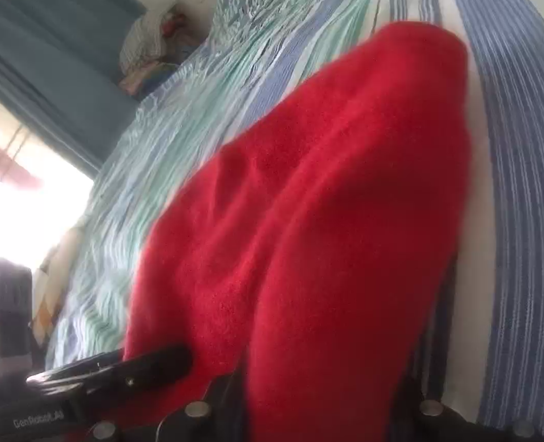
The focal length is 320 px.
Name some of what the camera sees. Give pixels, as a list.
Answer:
- blue curtain [44, 48]

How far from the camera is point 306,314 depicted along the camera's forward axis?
8.2 cm

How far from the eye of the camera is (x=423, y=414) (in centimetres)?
6.3

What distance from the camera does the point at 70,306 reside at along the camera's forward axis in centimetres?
45.1

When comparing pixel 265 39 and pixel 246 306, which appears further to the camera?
pixel 265 39

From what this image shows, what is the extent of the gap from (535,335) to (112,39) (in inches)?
95.66

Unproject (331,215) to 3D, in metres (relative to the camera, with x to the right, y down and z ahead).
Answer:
(0.017, -0.002, 0.091)

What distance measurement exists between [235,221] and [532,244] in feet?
0.393

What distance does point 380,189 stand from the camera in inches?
3.52

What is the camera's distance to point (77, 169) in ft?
5.439

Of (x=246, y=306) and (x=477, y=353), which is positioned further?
(x=246, y=306)

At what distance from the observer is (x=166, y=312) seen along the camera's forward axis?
15.2cm

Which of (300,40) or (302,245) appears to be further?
(300,40)

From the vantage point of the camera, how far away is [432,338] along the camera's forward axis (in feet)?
0.264

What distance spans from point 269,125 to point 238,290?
0.085 m

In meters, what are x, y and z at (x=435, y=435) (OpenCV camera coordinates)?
(0.038, 0.050, 0.055)

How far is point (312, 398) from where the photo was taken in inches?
2.78

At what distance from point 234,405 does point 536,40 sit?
20.2 centimetres
